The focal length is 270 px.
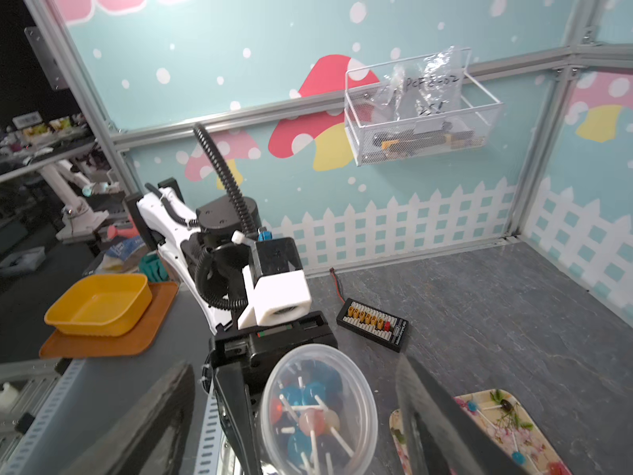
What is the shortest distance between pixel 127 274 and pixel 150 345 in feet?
0.748

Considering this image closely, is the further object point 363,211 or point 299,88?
point 363,211

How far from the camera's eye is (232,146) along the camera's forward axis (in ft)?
2.043

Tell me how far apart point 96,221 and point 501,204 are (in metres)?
1.512

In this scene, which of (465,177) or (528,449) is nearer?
(528,449)

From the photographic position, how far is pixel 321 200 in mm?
735

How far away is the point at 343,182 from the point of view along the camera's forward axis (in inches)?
28.17

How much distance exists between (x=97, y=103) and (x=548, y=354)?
102.0cm

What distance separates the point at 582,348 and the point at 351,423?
2.138 feet

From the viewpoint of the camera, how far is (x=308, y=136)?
63.7 centimetres

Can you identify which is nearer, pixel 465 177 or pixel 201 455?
pixel 201 455

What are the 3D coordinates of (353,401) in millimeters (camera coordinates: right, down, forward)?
(16, 69, 124)

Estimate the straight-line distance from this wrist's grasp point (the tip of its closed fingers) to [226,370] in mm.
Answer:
124

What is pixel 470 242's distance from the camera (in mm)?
859

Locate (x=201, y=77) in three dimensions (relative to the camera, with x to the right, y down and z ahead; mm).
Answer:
(-246, -318, 539)

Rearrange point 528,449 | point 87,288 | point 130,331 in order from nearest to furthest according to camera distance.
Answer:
point 528,449 → point 130,331 → point 87,288

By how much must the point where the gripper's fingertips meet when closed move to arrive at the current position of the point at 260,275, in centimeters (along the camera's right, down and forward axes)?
(-2.8, -2.6, 7.3)

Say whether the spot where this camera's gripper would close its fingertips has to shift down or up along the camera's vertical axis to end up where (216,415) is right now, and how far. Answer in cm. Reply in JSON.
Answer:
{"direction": "down", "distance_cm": 26.7}

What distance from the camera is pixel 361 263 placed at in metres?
0.832

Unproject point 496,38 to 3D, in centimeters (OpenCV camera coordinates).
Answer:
(37.5, -39.1, 58.7)

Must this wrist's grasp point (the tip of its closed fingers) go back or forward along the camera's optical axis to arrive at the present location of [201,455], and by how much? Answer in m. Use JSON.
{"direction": "forward", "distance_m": 0.353}

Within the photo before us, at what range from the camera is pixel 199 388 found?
21.16 inches

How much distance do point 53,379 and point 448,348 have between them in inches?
34.95

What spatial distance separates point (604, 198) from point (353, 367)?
0.785 m

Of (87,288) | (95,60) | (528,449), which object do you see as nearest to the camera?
(528,449)

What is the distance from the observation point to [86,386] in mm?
556

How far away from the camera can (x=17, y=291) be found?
6.967ft
